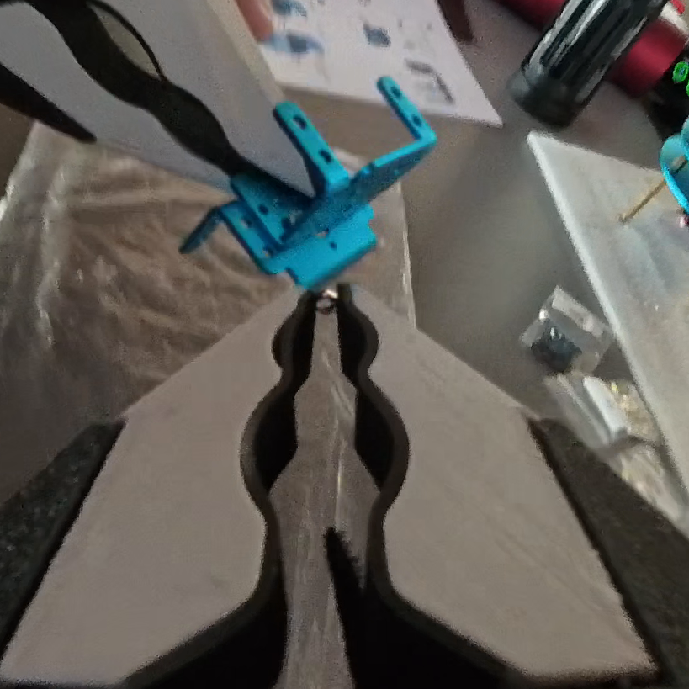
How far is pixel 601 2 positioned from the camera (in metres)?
0.44

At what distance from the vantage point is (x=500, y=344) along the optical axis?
32.6 centimetres

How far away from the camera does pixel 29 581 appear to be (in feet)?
0.23

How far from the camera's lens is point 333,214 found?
0.19 m

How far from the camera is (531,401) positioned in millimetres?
310

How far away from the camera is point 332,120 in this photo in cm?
38.3

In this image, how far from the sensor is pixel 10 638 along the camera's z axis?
6.6 cm
